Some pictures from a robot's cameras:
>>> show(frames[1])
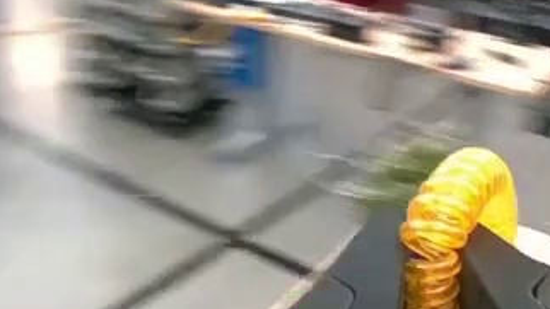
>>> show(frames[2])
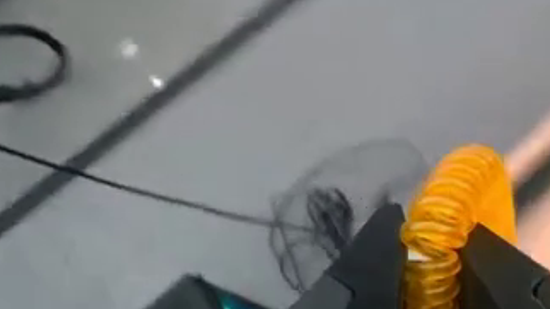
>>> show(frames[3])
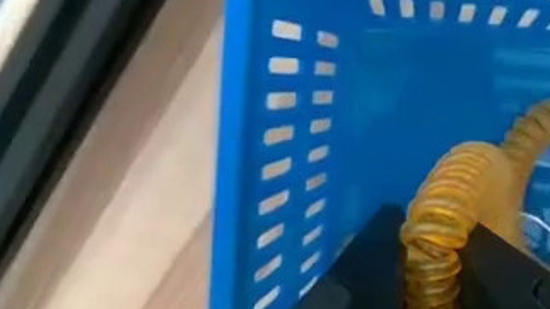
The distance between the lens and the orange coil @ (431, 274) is 0.3 ft.
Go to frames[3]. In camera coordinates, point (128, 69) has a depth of 0.5 ft.
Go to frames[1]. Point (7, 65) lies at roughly 13.9 ft from the camera.
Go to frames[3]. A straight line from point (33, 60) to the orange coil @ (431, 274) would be 0.4 ft long.
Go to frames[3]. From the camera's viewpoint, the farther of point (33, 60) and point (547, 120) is point (33, 60).
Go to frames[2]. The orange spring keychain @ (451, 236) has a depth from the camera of 0.3 ft.
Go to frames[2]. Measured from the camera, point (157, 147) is 5.3 ft away.
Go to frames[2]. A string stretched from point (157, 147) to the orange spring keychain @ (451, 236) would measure 5.1 ft.
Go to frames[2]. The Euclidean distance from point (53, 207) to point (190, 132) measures 1.4 ft.
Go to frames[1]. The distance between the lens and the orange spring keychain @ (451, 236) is 0.3 ft.
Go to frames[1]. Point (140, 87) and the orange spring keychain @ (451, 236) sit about 11.1 ft from each other.
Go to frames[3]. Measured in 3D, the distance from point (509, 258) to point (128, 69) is 0.4 ft.
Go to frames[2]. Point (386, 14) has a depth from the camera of 5.1 ft.
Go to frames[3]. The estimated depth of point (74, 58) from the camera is 0.5 ft.
